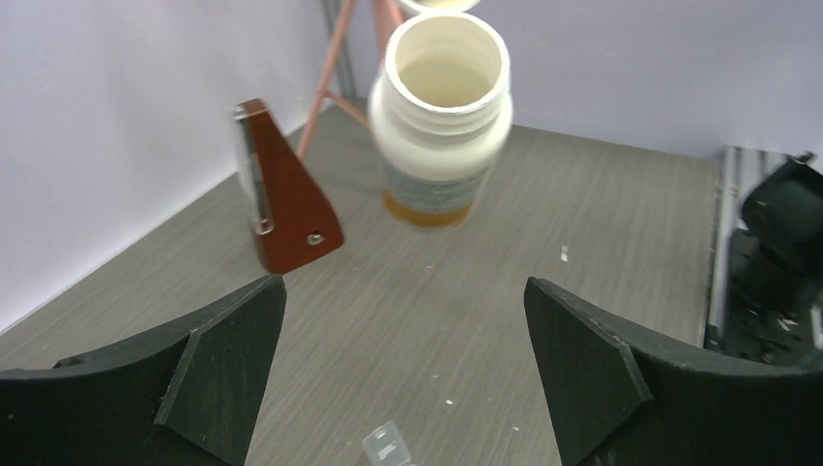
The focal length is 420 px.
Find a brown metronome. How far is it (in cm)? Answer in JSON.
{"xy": [295, 223], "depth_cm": 50.5}
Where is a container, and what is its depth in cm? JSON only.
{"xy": [441, 96], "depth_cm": 15.1}
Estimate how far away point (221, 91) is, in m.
0.70
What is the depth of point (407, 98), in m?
0.12
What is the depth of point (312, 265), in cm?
53.7
